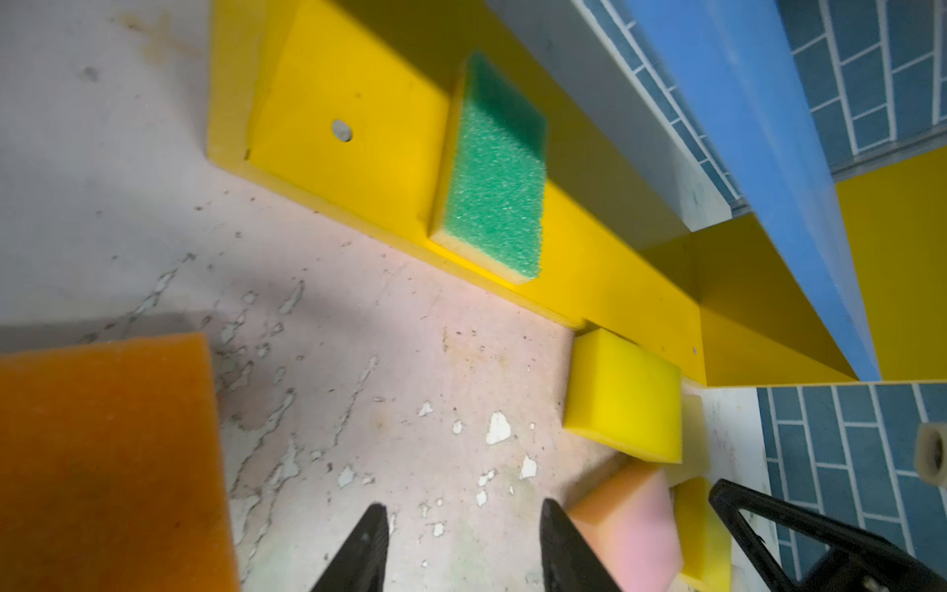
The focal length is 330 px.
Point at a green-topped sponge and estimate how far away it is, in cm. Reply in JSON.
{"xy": [488, 206], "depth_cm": 18.4}
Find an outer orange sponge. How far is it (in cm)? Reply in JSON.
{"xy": [113, 496], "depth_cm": 9.8}
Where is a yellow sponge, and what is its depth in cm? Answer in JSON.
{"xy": [623, 401], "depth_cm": 23.5}
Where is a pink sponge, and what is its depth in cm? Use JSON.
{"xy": [623, 519], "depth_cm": 22.5}
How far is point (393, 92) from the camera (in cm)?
18.2
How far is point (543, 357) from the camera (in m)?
0.24
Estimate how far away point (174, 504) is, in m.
0.10
